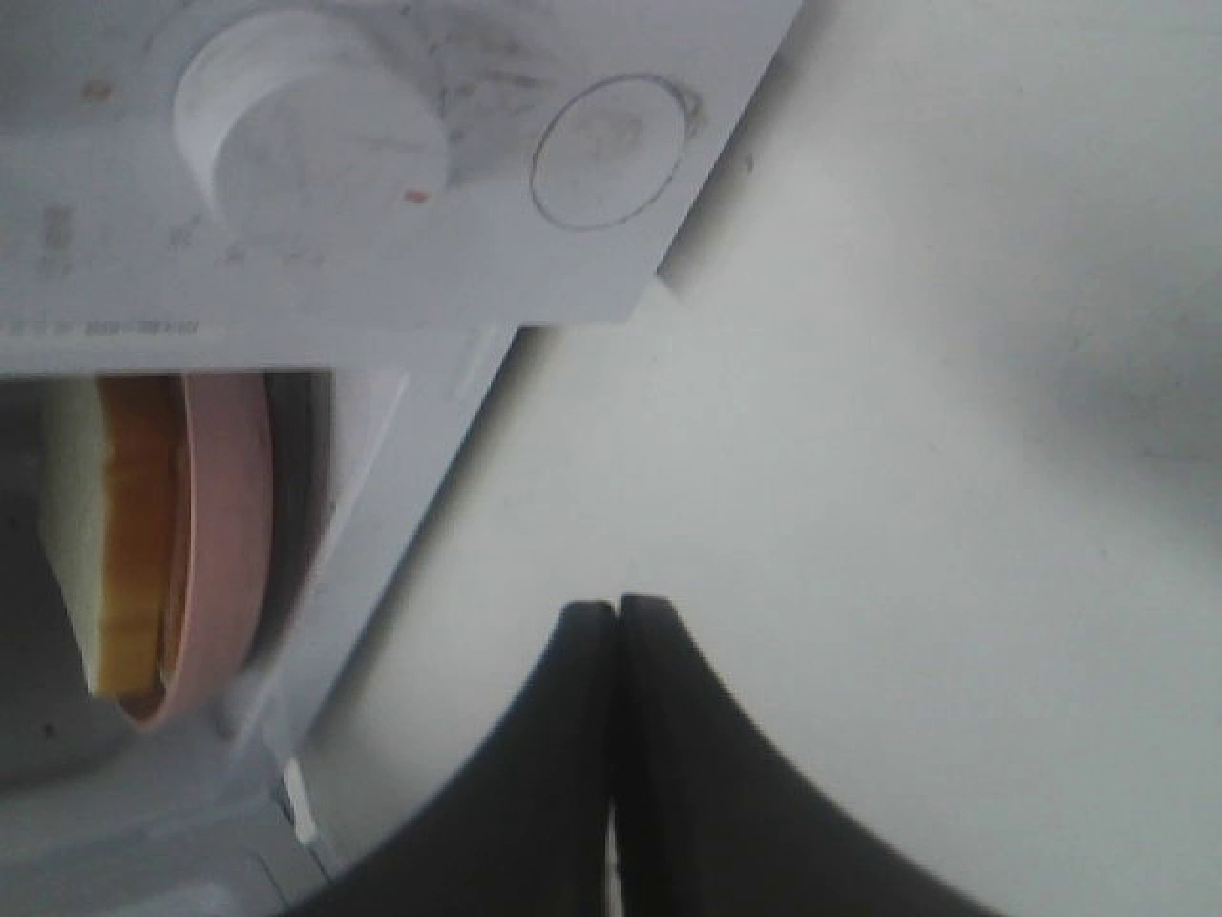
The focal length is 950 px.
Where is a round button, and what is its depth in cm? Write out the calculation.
Pixel: (606, 148)
Opposite edges: (547, 217), (674, 90)
Span in pixels = sqrt((674 - 547)**2 + (217 - 90)**2) = 180 px
True span ~ 3.5 cm
Depth = focal length * true span / span in pixels = 950 * 3.5 / 180 = 18.5 cm
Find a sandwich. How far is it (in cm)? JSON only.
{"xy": [96, 535], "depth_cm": 32.0}
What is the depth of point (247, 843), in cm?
43.4
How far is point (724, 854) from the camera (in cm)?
6.6
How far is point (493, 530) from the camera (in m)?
0.321
